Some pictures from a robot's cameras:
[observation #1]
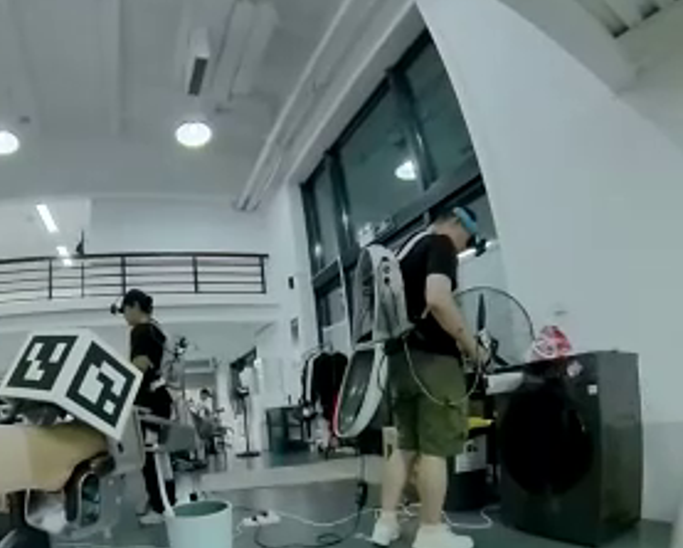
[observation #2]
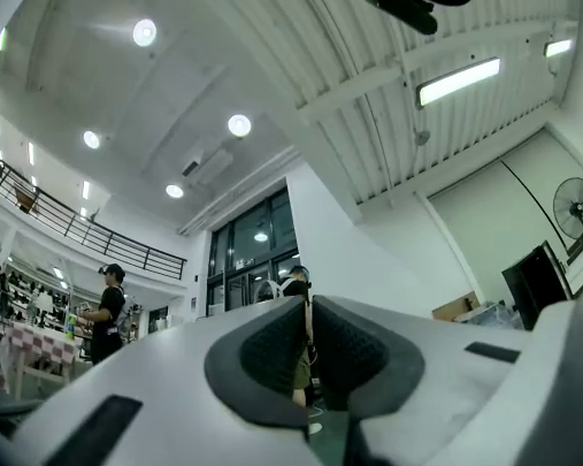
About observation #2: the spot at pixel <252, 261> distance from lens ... 4.41 metres
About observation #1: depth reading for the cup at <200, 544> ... 0.32 metres
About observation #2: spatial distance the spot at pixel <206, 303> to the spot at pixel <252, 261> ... 2.28 metres
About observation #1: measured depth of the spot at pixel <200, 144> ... 5.92 metres
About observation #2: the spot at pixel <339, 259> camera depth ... 2.86 metres
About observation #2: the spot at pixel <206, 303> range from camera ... 5.05 metres
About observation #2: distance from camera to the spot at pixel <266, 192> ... 4.97 metres
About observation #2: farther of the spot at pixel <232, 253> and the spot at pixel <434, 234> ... the spot at pixel <232, 253>
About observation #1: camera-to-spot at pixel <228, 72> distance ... 5.12 metres
